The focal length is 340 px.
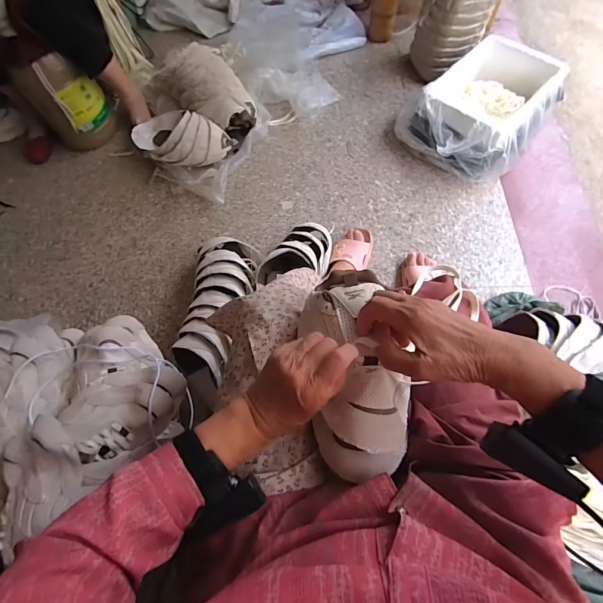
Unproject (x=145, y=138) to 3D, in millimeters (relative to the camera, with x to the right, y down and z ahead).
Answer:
(-488, -507, 1057)

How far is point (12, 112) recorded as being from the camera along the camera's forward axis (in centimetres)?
109.3

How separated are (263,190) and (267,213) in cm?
9.4

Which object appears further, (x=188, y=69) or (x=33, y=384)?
(x=188, y=69)

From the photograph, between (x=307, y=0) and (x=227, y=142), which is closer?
(x=227, y=142)

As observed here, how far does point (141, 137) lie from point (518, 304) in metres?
1.15

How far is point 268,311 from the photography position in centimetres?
45.9

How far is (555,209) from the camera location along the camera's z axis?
986 millimetres

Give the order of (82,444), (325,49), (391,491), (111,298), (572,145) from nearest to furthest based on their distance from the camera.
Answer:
(391,491) → (82,444) → (111,298) → (572,145) → (325,49)

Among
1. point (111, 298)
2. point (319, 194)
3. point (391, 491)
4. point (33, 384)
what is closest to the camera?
point (391, 491)

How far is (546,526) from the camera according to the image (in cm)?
33.3

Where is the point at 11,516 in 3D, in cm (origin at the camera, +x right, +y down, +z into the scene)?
(-41.2, 30.4, 46.6)

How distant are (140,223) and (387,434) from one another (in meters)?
0.94

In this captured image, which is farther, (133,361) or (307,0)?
(307,0)

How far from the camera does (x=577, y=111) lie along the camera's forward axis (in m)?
1.18

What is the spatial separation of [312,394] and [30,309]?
0.91 m

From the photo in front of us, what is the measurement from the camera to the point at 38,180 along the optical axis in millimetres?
1051

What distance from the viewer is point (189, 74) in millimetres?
1066

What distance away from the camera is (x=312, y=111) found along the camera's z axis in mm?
1148

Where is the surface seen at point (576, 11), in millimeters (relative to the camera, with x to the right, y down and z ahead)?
(1081, -1144, 1420)

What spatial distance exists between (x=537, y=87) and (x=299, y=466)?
118.1cm

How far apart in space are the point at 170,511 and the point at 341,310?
253 mm

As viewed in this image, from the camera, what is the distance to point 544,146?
3.493 feet
